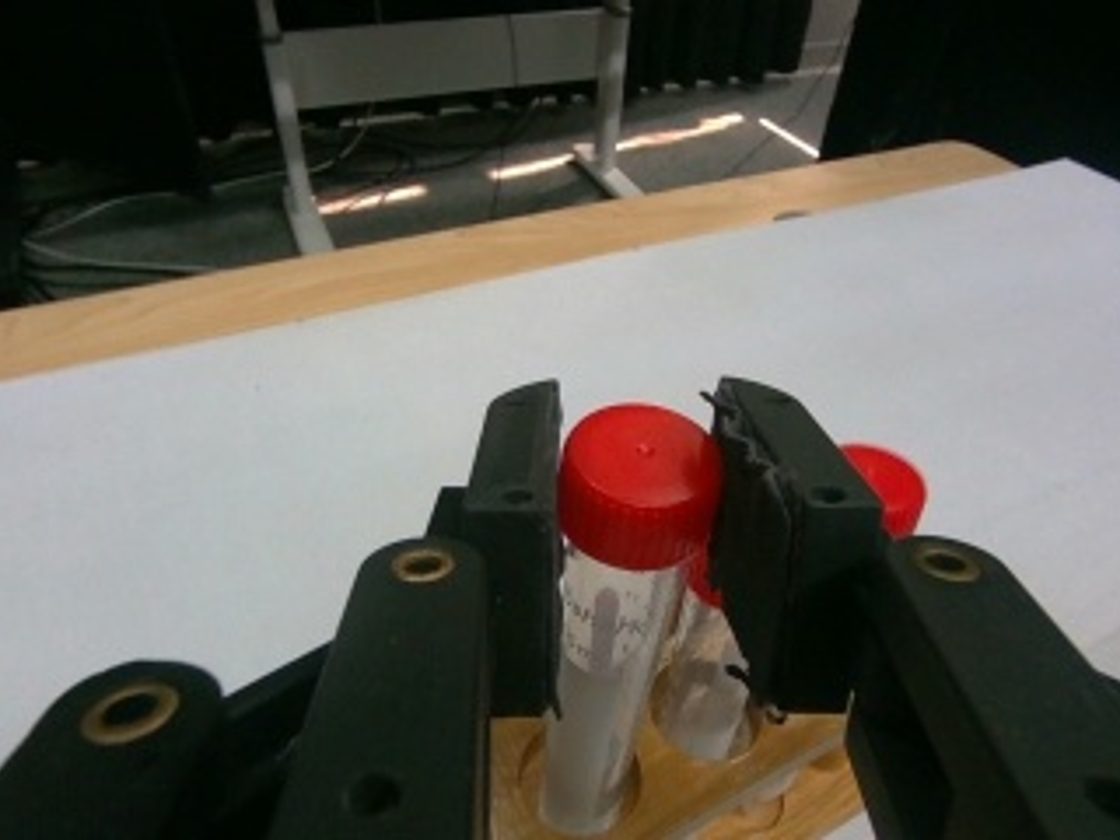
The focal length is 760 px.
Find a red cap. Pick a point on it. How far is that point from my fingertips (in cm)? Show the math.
Where the fingertips would meet: at (632, 472), depth ≈ 11.4 cm
Red cap: at (642, 460), depth ≈ 9.5 cm
Forward = object depth - fingertip depth = 9.5 - 11.4 = -1.9 cm
Right of the fingertips ≈ 0.0 cm
Down from the fingertips ≈ -0.3 cm
Distance = √(forward² + right² + down²) = √((-1.9)² + 0.0² + (-0.3)²) = 1.9 cm
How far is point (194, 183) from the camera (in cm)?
151.2
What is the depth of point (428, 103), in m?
2.130
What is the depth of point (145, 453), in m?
0.316
